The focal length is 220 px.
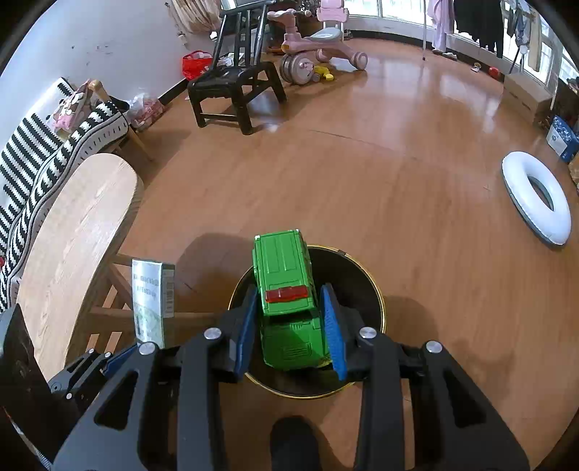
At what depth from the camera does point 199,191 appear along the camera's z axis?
0.845 metres

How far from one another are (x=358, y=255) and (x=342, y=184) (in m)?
0.263

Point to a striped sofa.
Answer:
(39,152)

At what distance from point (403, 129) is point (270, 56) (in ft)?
5.483

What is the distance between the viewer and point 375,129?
0.846 m

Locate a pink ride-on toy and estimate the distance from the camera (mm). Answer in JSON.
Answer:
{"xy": [318, 47], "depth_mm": 1002}

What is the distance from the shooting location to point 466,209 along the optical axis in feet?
1.957

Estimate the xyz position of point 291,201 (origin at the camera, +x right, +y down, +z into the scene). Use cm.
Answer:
(0.2, -11.7, 73.1)

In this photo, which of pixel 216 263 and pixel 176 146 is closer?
pixel 216 263

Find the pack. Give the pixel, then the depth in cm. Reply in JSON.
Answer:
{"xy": [152, 301], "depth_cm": 13.3}

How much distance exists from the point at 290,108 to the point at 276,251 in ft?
3.729

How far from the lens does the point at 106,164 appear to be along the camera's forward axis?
0.316 m

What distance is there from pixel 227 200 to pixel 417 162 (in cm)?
74.4

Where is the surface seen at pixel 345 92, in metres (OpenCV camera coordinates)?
(0.312, -0.827, 1.050)

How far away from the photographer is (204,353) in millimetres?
66

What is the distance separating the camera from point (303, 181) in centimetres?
76.4

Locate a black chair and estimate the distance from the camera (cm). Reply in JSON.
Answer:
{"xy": [235, 83], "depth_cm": 77.1}

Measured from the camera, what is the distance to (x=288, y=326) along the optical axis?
0.106m

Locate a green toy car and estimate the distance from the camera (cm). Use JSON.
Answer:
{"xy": [286, 290], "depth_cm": 10.9}

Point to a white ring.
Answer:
(535,199)

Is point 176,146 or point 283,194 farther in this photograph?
point 176,146

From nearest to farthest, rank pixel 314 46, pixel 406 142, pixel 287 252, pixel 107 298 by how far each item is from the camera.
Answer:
1. pixel 287 252
2. pixel 107 298
3. pixel 406 142
4. pixel 314 46

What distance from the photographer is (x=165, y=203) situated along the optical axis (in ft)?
2.821
